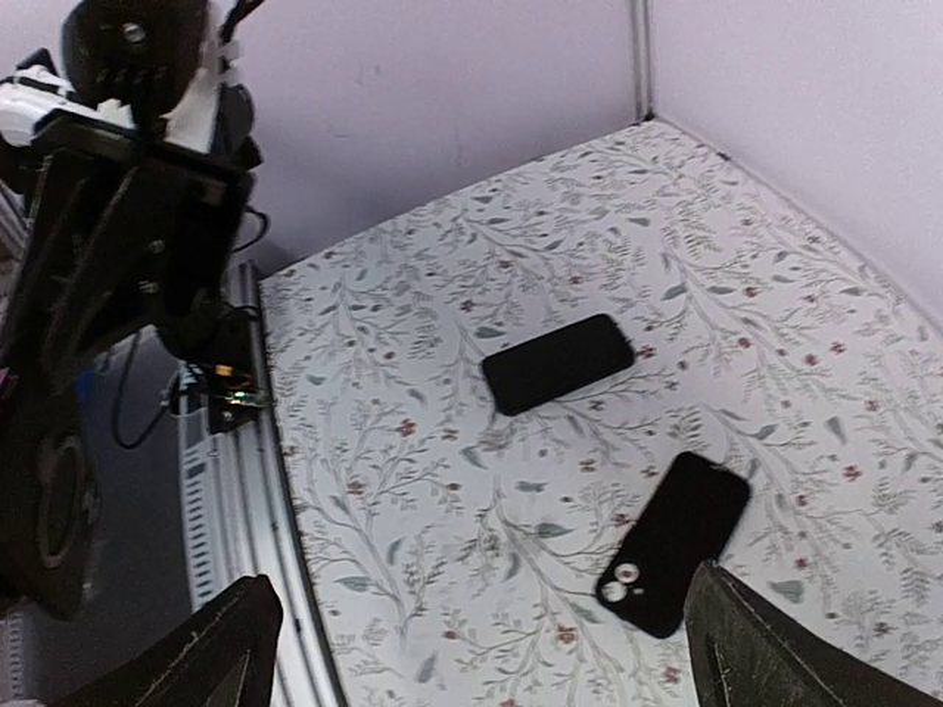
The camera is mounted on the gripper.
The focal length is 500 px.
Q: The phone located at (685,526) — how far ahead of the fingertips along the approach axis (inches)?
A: 8.0
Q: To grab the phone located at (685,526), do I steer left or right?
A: right
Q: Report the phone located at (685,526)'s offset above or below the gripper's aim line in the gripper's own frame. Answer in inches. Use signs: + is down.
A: 7.6
